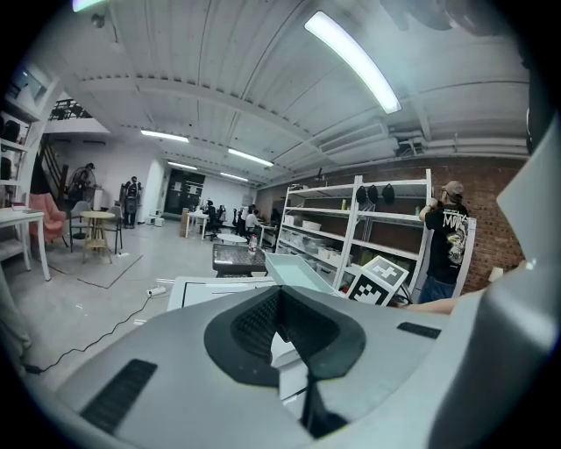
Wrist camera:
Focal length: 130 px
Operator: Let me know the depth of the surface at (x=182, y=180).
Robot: The camera is 5.3 m from the surface at (x=182, y=180).
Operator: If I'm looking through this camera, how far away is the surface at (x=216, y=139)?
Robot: Maybe 3.2 m.
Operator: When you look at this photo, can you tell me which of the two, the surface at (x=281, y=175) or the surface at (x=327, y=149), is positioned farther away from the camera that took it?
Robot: The surface at (x=281, y=175) is deeper.
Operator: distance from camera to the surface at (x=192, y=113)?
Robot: I'd estimate 2.0 m.
